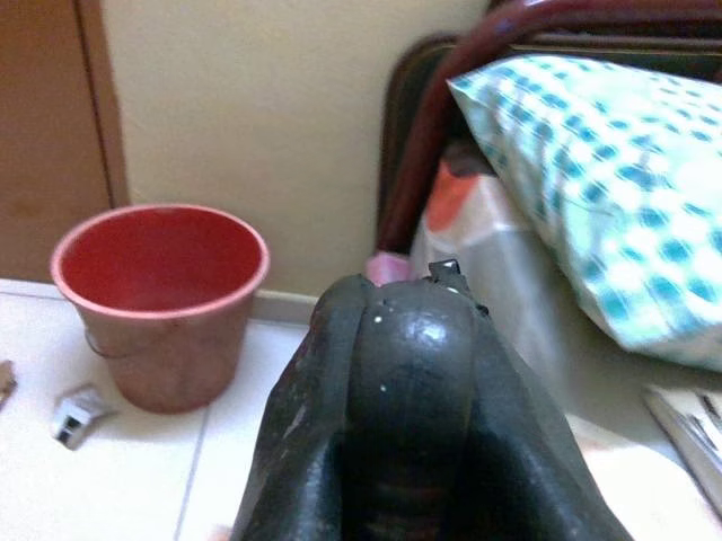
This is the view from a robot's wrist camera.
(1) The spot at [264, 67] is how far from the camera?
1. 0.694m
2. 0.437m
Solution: 1
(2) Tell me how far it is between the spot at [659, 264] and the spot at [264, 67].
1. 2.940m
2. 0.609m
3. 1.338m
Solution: 2
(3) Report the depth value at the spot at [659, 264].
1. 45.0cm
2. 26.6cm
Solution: 2
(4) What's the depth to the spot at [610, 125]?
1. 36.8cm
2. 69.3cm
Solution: 1
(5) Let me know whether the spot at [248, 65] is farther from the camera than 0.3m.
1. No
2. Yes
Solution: 2
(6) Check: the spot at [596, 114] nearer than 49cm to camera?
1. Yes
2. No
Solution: 1
